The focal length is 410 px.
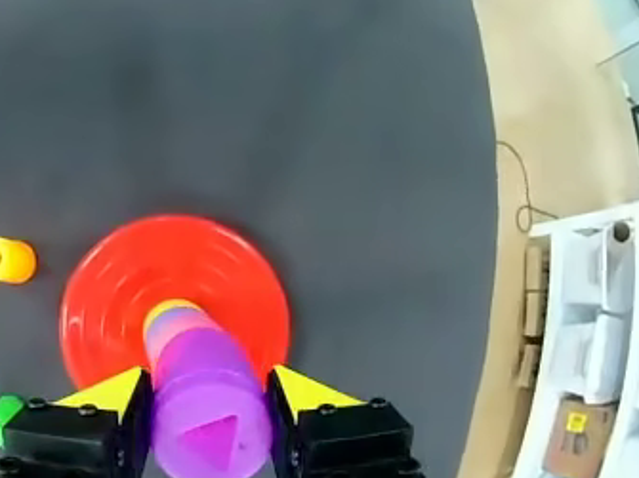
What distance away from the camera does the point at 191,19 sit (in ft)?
1.03

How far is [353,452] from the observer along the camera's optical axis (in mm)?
79

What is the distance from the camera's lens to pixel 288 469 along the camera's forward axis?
0.09 m

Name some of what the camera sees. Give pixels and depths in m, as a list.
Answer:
- purple cylinder [208,435]: 0.091 m

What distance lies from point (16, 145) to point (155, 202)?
12.7 centimetres

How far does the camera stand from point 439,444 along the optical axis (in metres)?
0.36

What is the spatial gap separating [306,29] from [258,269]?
236mm

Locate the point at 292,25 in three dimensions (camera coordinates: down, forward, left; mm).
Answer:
(-204, 350, 17)

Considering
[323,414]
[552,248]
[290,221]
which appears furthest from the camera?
[552,248]

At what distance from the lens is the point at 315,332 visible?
1.063 ft

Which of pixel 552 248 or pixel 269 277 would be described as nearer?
pixel 269 277

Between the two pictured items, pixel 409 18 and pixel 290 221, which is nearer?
pixel 290 221

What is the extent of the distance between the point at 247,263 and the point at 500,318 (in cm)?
130.1

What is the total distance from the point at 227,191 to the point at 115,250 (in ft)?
0.33

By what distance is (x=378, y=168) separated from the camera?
0.36 meters

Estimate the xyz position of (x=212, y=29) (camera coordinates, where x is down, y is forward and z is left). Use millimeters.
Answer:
(-190, 319, 88)

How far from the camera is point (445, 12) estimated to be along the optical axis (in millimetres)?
437

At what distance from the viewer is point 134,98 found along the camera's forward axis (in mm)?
287
